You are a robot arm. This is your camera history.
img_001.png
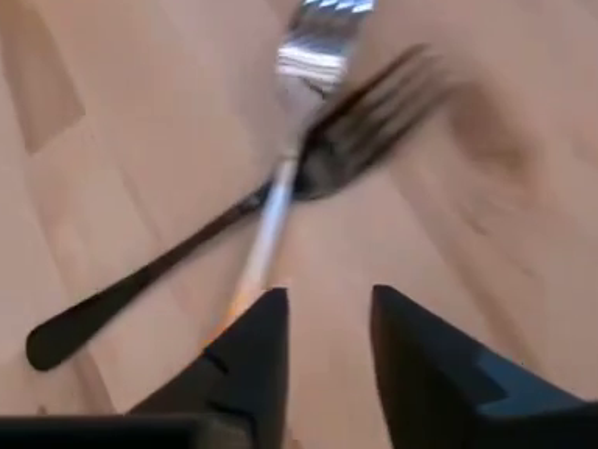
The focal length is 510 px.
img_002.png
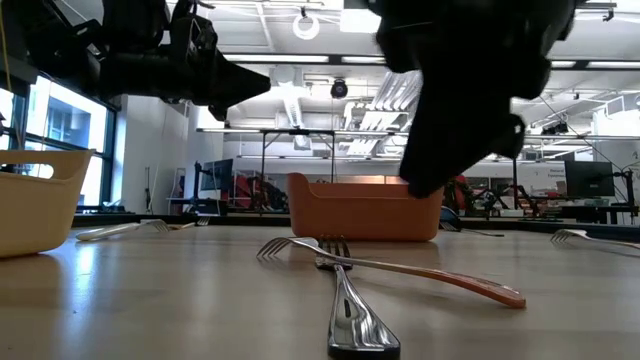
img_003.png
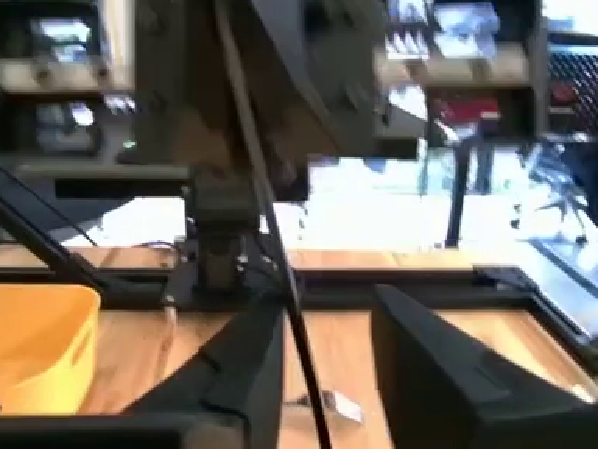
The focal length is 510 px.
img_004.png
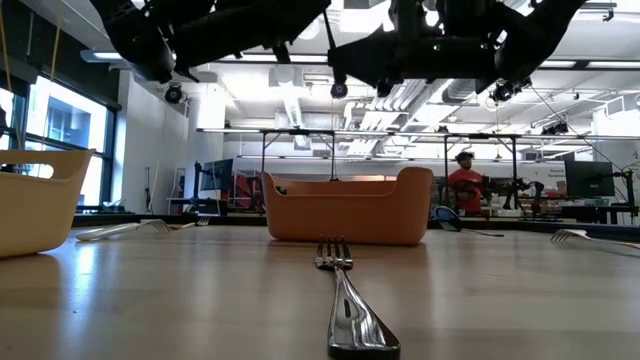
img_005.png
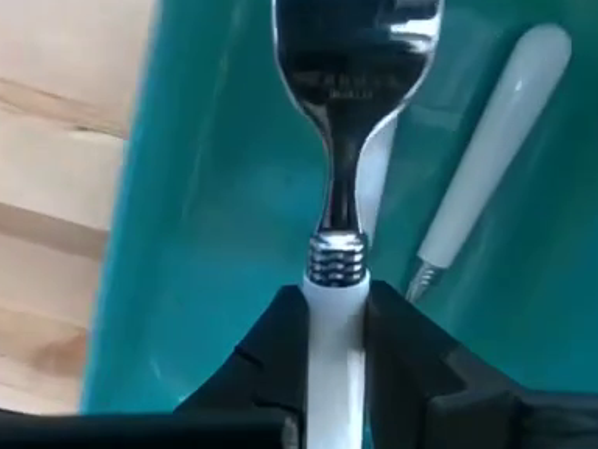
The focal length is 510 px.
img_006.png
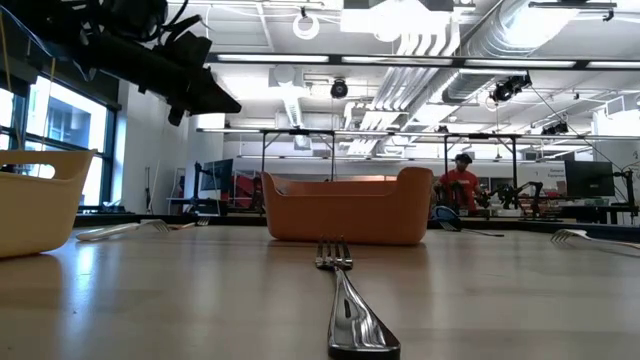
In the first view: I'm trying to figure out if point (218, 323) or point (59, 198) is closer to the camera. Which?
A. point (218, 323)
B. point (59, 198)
A
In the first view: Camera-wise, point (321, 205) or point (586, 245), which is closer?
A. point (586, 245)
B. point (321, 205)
A
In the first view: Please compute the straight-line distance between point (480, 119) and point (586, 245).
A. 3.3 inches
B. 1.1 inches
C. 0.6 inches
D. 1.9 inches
D
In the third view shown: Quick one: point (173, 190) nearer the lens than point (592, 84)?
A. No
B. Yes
B
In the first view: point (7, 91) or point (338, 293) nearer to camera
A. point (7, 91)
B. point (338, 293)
B
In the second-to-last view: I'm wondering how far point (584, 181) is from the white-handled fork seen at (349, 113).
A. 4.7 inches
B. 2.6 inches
A
